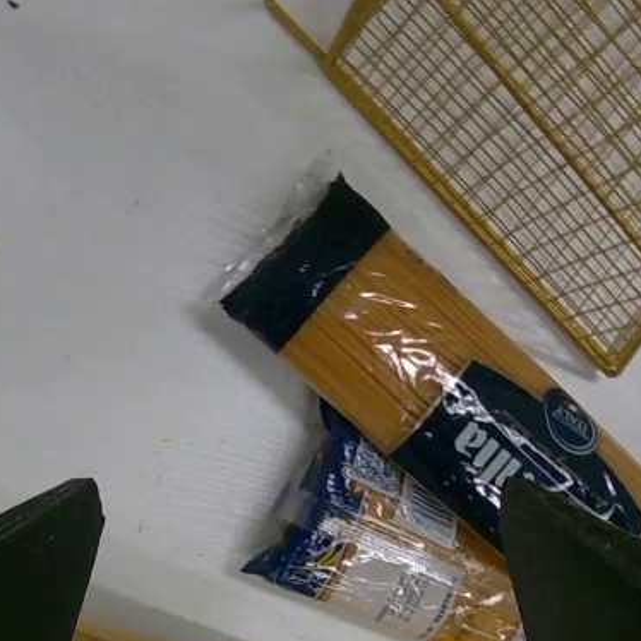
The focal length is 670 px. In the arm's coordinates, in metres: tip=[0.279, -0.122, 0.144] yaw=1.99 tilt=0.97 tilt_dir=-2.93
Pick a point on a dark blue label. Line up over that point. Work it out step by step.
Dark blue label: pixel (491, 434)
Spot straight below the gripper: (213, 474)
Offset right in the picture ≈ 0.105 m
Offset up in the picture ≈ 0.015 m
Picture right, in the arm's axes = (cos(yaw), sin(yaw)) = (cos(1.99), sin(1.99)) = (-0.407, 0.913)
Picture up, in the arm's axes = (-sin(yaw), cos(yaw)) = (-0.913, -0.407)
Move = offset right · picture right + offset up · picture up = 0.105 · (-0.407, 0.913) + 0.015 · (-0.913, -0.407) = (-0.056, 0.090) m
Goal = tip + move = (0.279, -0.122) + (-0.056, 0.090) = (0.223, -0.032) m
Distance to move = √((-0.056)² + 0.090²) = 0.106 m
Lined up before moving (within 0.02 m)? 0.106 ≥ 0.02, so no
